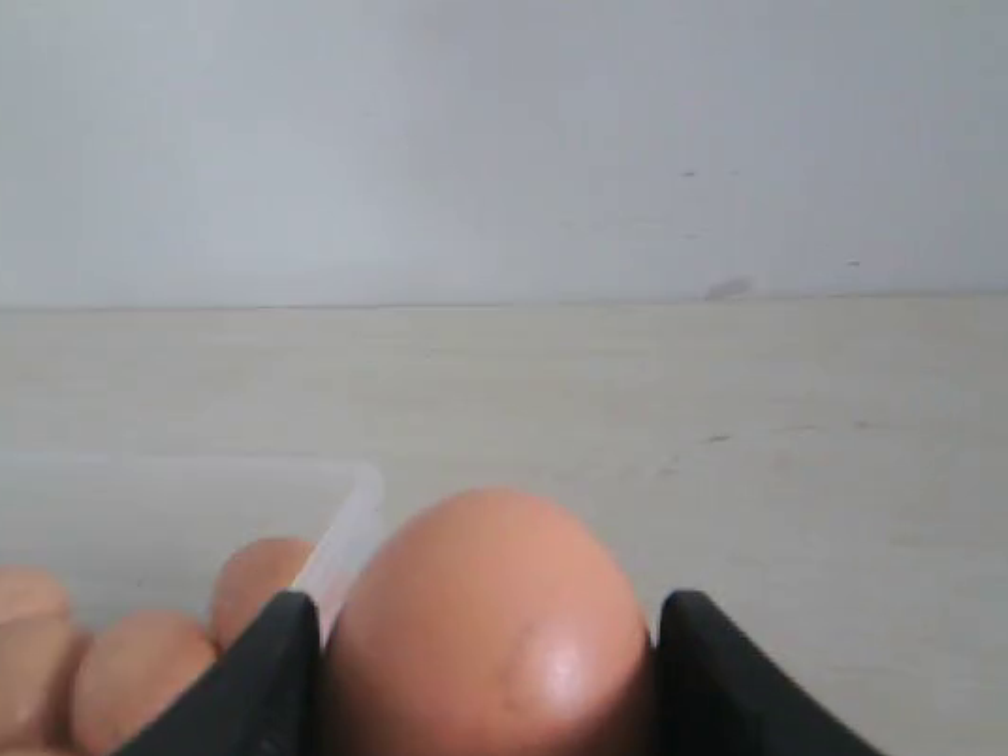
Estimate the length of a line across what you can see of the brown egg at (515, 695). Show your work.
Physical span ~ 3.7 cm
Edges: (320, 695), (653, 695)
Span in pixels = 653 - 320 = 333 px
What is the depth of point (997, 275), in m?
0.418
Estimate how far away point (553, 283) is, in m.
0.503
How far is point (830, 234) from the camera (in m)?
0.433
